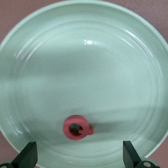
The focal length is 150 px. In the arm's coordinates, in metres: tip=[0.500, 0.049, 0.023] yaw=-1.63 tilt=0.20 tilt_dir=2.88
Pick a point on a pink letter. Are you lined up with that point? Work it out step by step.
Pink letter: at (77, 128)
Going straight down, the gripper lands at: (81, 135)
Gap right in the image ≈ -0.005 m
Gap up in the image ≈ 0.007 m
Image right, in the arm's axes = (cos(yaw), sin(yaw)) = (cos(-1.63), sin(-1.63)) = (-0.059, -0.998)
Image up, in the arm's axes = (-sin(yaw), cos(yaw)) = (0.998, -0.059)
Move = gap right × image right + gap up × image up = -0.005 × (-0.059, -0.998) + 0.007 × (0.998, -0.059) = (0.007, 0.005) m
New position = tip + move = (0.500, 0.049) + (0.007, 0.005) = (0.507, 0.054) m
Distance to move = √(0.007² + 0.005²) = 0.009 m
Lined up (within 0.02 m)? 0.009 < 0.02, so yes
